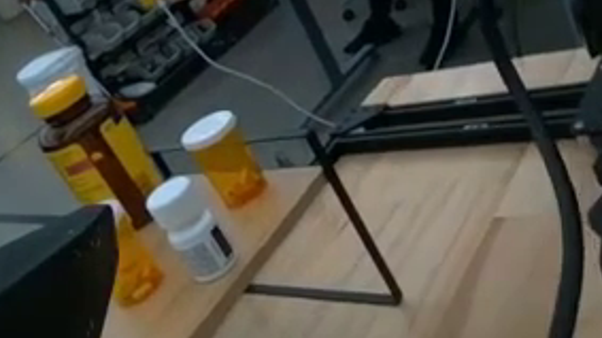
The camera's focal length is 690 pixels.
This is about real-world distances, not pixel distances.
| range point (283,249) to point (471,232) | 8.5 in |
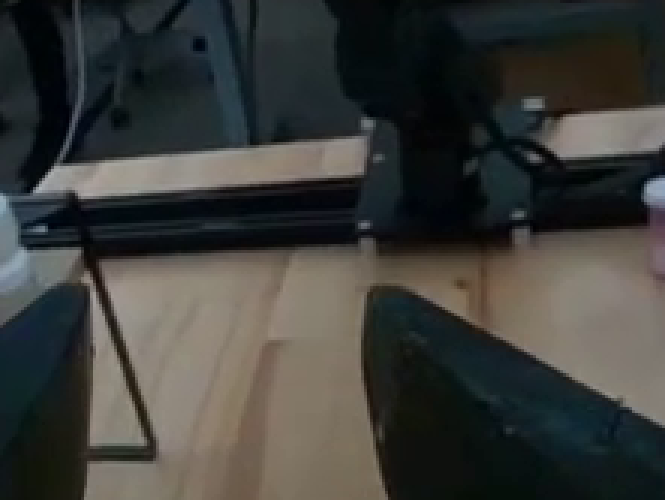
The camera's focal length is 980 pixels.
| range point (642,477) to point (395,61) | 24.2 in |
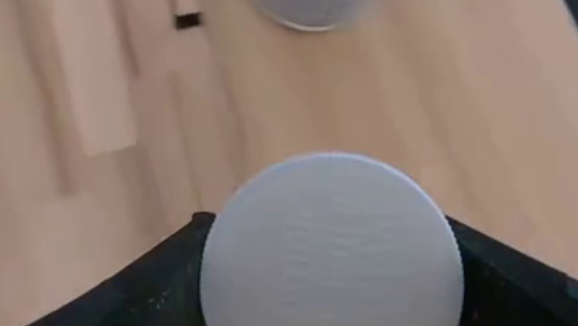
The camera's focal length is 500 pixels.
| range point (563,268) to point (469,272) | 7.4 in |
